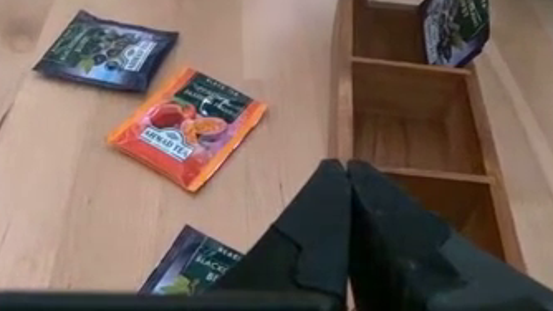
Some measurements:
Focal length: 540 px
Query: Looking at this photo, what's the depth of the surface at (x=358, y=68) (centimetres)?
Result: about 30.5 centimetres
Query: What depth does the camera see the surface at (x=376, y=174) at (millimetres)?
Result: about 103 millimetres
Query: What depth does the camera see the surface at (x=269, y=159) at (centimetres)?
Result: about 31.6 centimetres
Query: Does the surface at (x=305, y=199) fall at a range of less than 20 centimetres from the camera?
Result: yes
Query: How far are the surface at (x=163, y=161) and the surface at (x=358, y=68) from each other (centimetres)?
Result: about 12.2 centimetres
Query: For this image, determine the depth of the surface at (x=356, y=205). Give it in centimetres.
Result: about 9.0 centimetres
